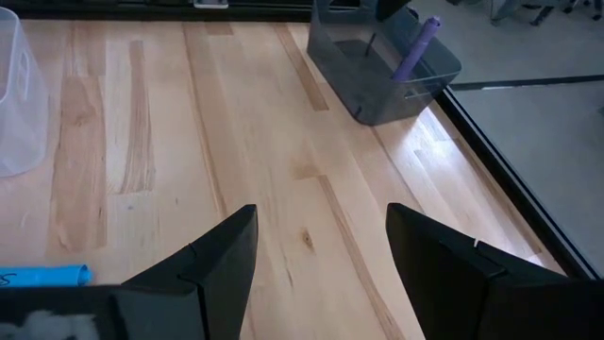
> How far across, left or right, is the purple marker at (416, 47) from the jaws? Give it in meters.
0.129 m to the right.
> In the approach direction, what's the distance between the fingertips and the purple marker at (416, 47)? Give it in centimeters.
30.3 cm.
